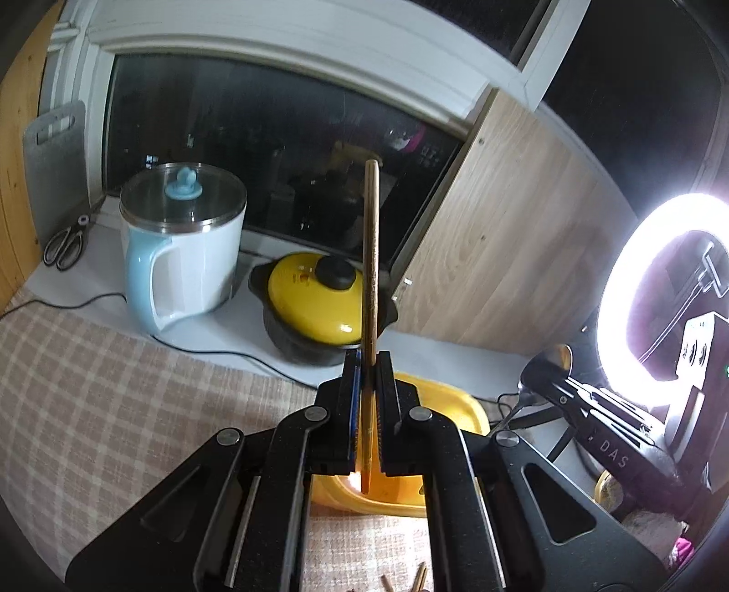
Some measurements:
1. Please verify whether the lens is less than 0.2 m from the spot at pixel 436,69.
nope
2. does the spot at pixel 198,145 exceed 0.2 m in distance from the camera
yep
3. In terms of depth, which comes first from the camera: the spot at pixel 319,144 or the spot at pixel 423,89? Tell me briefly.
Should be the spot at pixel 423,89.
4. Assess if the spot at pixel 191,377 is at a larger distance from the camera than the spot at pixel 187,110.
nope
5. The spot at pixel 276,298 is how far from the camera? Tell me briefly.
Roughly 0.309 m from the viewpoint.
